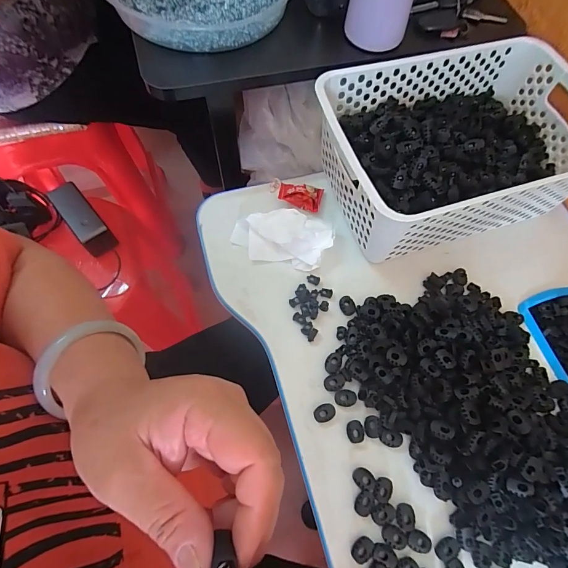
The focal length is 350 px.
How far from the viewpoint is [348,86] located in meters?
0.43

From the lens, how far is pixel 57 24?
0.66 m

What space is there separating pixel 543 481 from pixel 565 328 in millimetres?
195

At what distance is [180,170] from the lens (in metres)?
1.31

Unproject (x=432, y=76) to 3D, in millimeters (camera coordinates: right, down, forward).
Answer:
(188, -258, 455)

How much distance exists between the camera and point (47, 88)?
0.68 metres

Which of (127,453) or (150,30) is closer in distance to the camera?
(127,453)

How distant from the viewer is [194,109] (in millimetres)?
782

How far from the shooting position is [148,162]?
46.35 inches

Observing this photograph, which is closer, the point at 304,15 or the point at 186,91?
the point at 186,91

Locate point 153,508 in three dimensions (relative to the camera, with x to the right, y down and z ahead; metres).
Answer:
(-0.052, 0.090, 0.137)

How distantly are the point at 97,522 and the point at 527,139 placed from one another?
60.9cm

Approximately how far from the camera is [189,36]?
0.42 metres

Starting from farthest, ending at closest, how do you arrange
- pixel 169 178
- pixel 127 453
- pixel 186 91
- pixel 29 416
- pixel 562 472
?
pixel 169 178 > pixel 186 91 > pixel 562 472 > pixel 29 416 > pixel 127 453

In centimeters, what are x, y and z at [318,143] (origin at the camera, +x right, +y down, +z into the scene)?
(4.9, -19.1, 50.0)

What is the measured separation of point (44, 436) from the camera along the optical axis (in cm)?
21.9

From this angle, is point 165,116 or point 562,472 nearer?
point 562,472

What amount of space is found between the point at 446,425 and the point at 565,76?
451 millimetres

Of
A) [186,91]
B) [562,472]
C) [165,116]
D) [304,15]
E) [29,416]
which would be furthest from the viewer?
[165,116]

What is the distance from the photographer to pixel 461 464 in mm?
306

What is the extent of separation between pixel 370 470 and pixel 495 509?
114 mm

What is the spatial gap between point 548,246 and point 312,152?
1.108 feet

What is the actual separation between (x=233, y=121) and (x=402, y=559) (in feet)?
1.87
